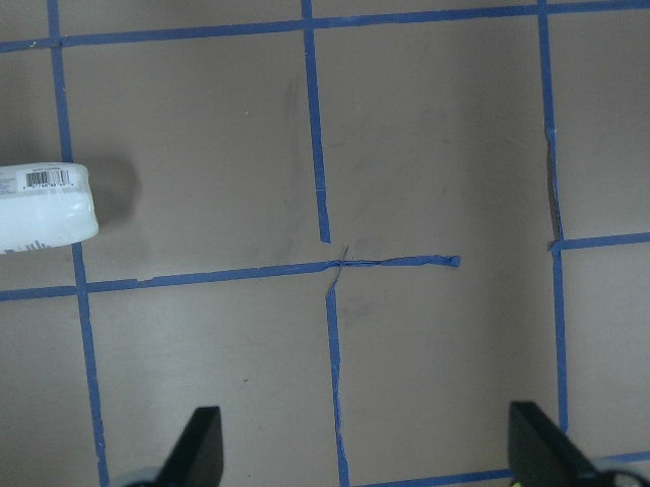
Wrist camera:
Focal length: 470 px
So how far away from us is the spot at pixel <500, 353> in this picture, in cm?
It's roughly 48.8cm from the lens.
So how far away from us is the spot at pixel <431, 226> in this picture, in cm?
It's roughly 47.6cm from the lens.
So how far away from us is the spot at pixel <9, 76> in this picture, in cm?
It's roughly 44.6cm from the lens.
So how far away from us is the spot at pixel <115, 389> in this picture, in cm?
It's roughly 47.0cm from the lens.
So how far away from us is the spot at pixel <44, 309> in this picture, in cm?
It's roughly 46.1cm from the lens.
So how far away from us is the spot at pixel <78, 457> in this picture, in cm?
It's roughly 47.2cm from the lens.
